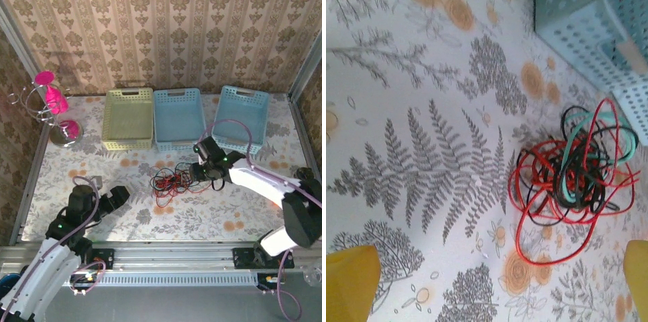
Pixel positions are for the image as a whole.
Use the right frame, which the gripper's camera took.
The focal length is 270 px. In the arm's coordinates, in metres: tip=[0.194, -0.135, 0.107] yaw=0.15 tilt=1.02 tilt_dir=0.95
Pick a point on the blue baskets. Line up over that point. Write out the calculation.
Blue baskets: pixel (604, 40)
Where the gripper would land: (379, 240)
Gap right in the picture ≈ 0.204 m
Gap up in the picture ≈ 0.202 m
Picture right, in the arm's axes = (cos(yaw), sin(yaw)) = (cos(0.15), sin(0.15)) = (0.989, 0.149)
Picture up, in the arm's axes = (-sin(yaw), cos(yaw)) = (-0.149, 0.989)
Move = gap right × picture right + gap up × picture up = 0.204 × (0.989, 0.149) + 0.202 × (-0.149, 0.989) = (0.172, 0.230) m
Goal = tip + move = (0.194, -0.135) + (0.172, 0.230) = (0.366, 0.095) m
Distance to move = √(0.172² + 0.230²) = 0.287 m
Lined up to begin with (within 0.02 m)? 0.287 ≥ 0.02, so no
